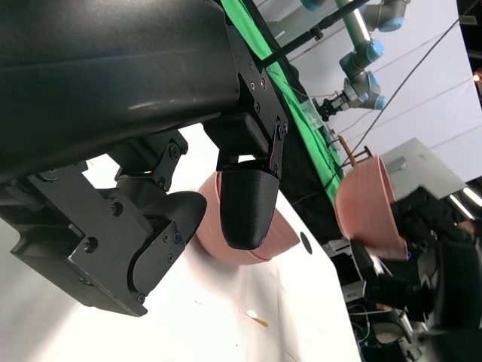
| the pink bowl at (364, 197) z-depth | 12 inches |
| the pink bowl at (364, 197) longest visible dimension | 4 inches |
